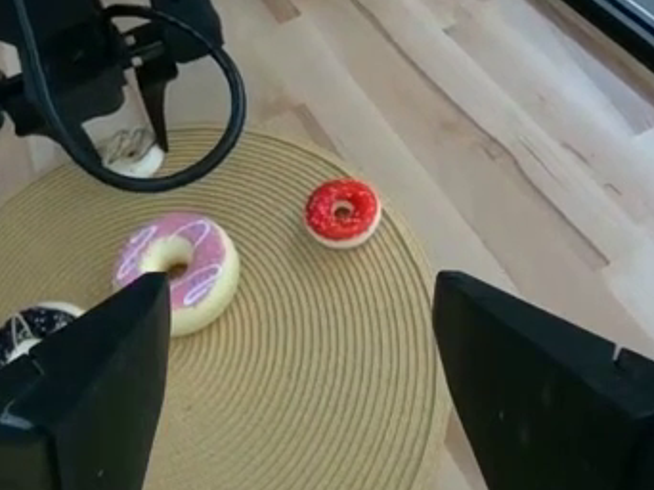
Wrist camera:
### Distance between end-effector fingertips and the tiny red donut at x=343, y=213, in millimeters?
304mm

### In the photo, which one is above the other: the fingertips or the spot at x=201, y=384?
the fingertips

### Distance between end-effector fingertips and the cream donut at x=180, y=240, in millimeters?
302mm

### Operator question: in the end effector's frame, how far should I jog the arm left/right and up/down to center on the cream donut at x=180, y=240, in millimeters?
left 61mm / down 112mm

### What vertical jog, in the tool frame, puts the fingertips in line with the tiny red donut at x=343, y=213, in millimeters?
down 97mm

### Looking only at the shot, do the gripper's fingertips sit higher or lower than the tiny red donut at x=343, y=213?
lower

